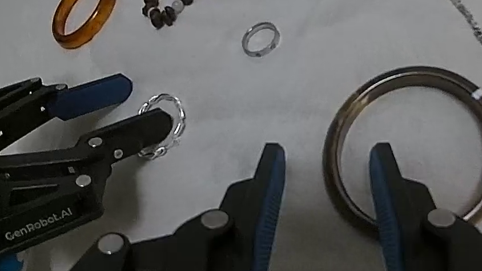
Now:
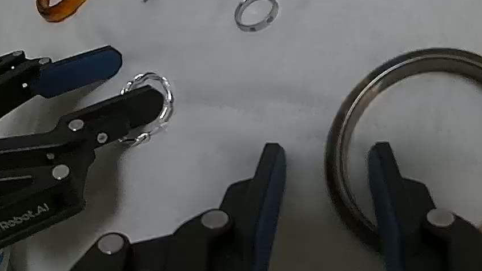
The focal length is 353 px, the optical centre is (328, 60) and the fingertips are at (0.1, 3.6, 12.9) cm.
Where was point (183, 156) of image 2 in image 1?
[197, 164]
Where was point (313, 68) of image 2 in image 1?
[311, 86]
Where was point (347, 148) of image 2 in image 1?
[341, 152]
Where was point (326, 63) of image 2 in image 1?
[322, 81]
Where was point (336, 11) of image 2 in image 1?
[329, 37]
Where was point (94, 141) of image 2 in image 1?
[111, 157]
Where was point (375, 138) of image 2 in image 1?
[372, 141]
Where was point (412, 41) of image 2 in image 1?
[394, 61]
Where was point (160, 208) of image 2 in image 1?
[179, 210]
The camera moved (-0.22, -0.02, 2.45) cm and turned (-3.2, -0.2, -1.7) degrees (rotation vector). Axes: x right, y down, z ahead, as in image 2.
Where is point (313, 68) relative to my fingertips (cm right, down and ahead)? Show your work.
Match in image 1: (311, 86)
Lens distortion: small
With the camera's turn undone = (311, 86) rotated by (3.2, 0.2, 1.7) degrees = (312, 66)
Parallax in y = 66 − 68 = -2 px, too small to triangulate
Depth by eye ≈ 13.6 cm
Right of the camera = (x − centre x) × depth ÷ focal length = (313 − 328) × 13.6 ÷ 353 = -0.6 cm
Down from the camera = (y − centre y) × depth ÷ focal length = (68 − 60) × 13.6 ÷ 353 = 0.3 cm
Offset = (right, down, depth) − fingertips = (-0.6, 0.3, 13.6) − (0.1, 3.6, 12.9) = (-0.7, -3.3, 0.7) cm
Would closing now pinch that exact spot? no
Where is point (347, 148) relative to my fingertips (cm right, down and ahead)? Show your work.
Match in image 1: (341, 152)
Lens distortion: small
With the camera's turn undone = (341, 152) rotated by (3.2, 0.2, 1.7) degrees = (340, 132)
Parallax in y = 132 − 148 = -16 px
Pixels from centre = 132 − 60 = 72 px
Depth = (focal length × move down − pixels from centre × move ahead) ÷ parallax = (353 × (-0.02) − 72 × 2.45) ÷ (-16) = (-7.06 − 176.4) ÷ (-16) = -183.46 ÷ (-16) = 11.5 cm
Right of the camera = (x − centre x) × depth ÷ focal length = (347 − 328) × 11.5 ÷ 353 = 0.6 cm
Down from the camera = (y − centre y) × depth ÷ focal length = (148 − 60) × 11.5 ÷ 353 = 2.9 cm
Offset = (right, down, depth) − fingertips = (0.6, 2.9, 11.5) − (0.1, 3.6, 12.9) = (0.5, -0.7, -1.4) cm
Would closing now pinch that exact spot? maybe
